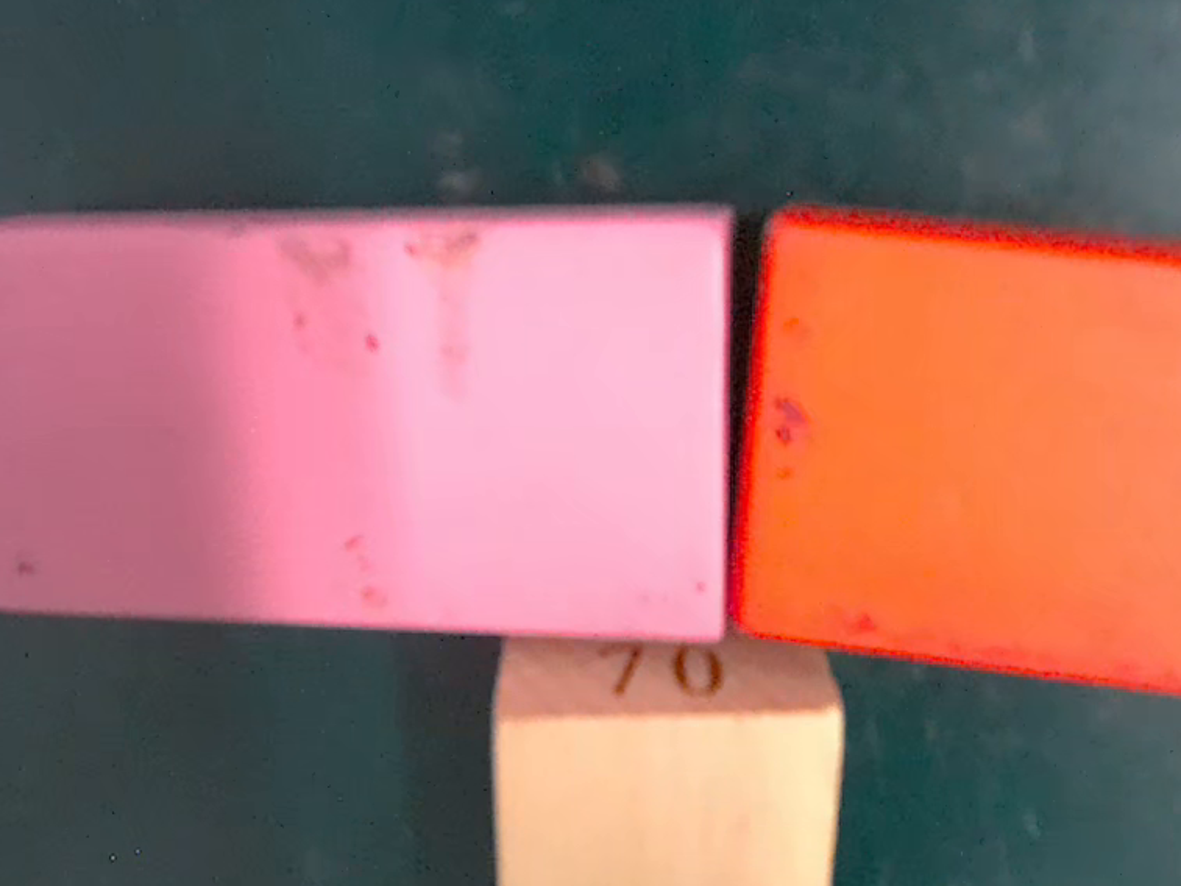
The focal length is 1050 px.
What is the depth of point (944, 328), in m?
0.066
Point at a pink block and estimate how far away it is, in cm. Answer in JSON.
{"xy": [294, 420], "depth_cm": 7.3}
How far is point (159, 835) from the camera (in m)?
0.101
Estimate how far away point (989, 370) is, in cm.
6.6
